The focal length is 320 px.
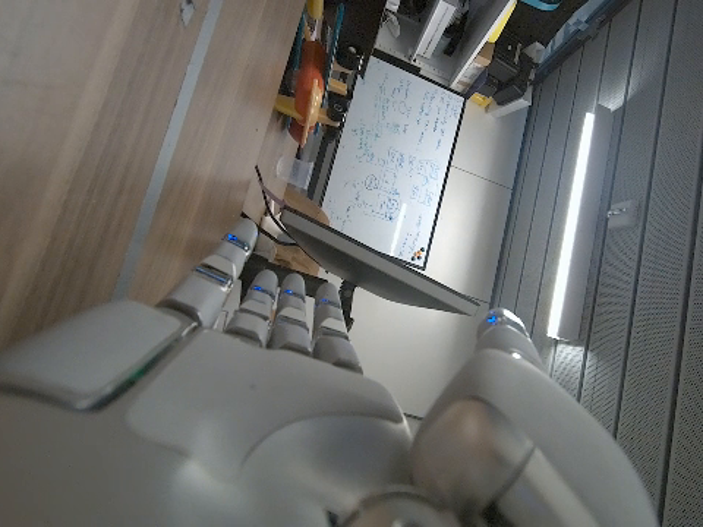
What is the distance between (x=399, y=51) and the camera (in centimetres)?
230.6

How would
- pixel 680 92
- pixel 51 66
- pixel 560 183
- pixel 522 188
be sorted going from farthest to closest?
pixel 522 188, pixel 560 183, pixel 680 92, pixel 51 66

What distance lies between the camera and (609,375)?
143.1 centimetres

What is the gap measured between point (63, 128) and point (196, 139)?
142mm

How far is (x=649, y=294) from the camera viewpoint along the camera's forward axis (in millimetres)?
1364

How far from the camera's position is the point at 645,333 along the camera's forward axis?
1.337 metres

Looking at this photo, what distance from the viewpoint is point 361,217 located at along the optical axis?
2.116 meters

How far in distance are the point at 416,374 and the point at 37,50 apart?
8.011 feet

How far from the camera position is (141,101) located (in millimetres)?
193

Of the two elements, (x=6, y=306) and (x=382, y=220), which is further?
(x=382, y=220)

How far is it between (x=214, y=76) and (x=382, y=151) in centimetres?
197.1

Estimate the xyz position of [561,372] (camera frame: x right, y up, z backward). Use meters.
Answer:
(1.119, -0.537, -1.685)

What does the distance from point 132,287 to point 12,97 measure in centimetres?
14.1

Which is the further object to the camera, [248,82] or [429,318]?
[429,318]

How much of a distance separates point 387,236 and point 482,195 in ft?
2.992

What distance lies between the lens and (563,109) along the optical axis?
2.234m

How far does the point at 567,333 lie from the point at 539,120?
157.6 cm

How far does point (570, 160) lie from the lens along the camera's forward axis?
2.032 metres

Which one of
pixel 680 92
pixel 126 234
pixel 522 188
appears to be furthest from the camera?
pixel 522 188

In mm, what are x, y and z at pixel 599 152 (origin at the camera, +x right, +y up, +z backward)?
(1367, 561, -1763)

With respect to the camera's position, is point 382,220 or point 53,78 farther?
point 382,220

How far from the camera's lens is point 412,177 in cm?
218.0

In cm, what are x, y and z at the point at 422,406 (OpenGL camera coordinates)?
(52.1, -96.6, -233.6)
